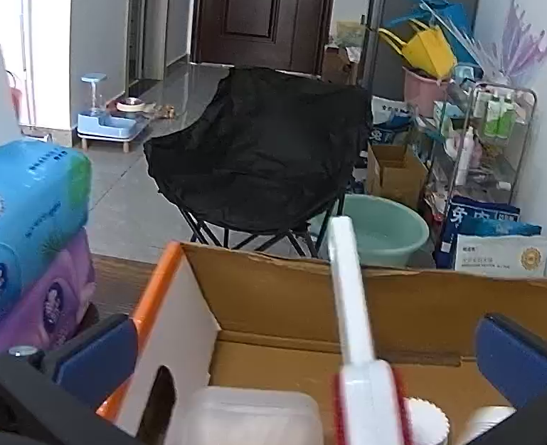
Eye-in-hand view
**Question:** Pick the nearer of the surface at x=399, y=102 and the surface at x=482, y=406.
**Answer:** The surface at x=482, y=406 is closer.

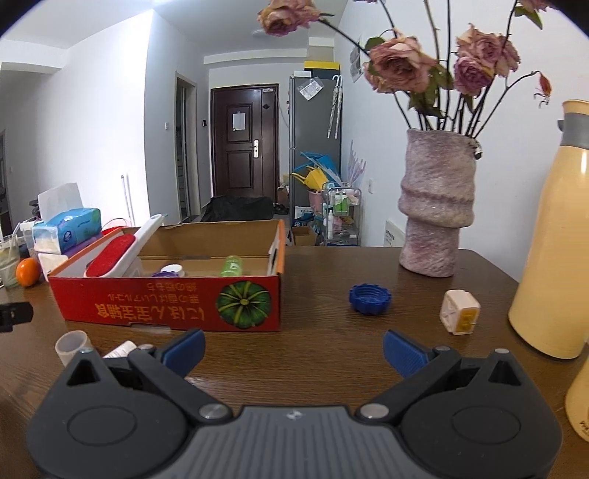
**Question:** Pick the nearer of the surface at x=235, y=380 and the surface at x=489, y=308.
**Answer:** The surface at x=235, y=380 is closer.

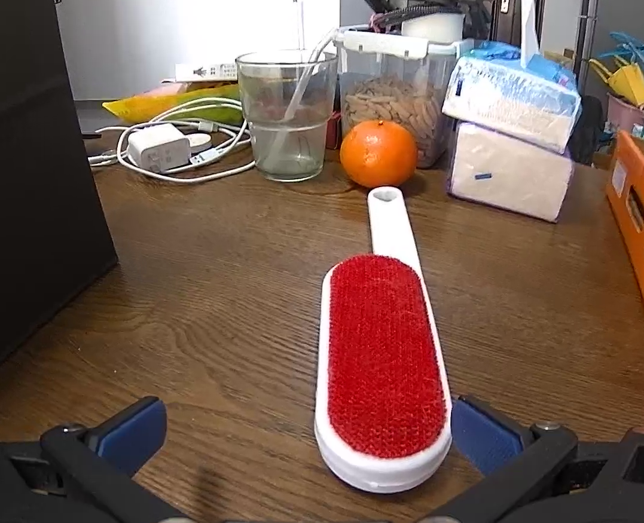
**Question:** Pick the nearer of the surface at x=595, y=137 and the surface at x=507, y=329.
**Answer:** The surface at x=507, y=329 is closer.

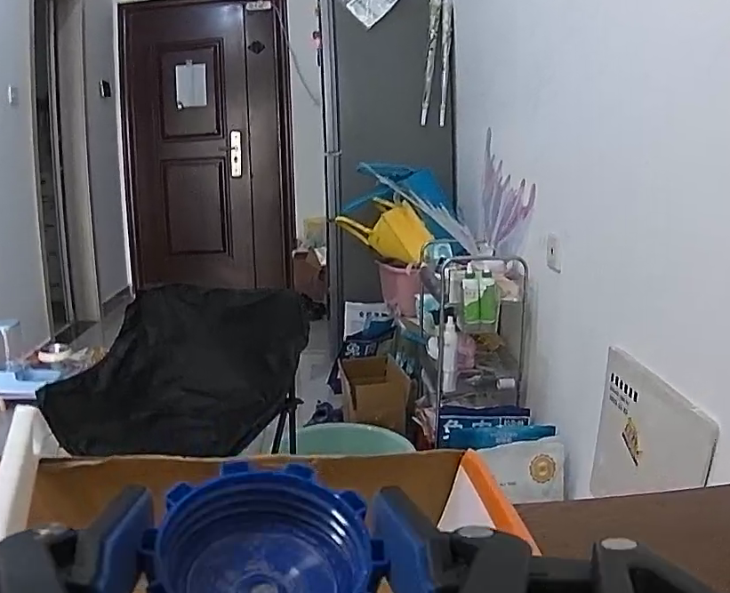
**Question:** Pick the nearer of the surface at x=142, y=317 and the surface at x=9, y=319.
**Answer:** The surface at x=142, y=317 is closer.

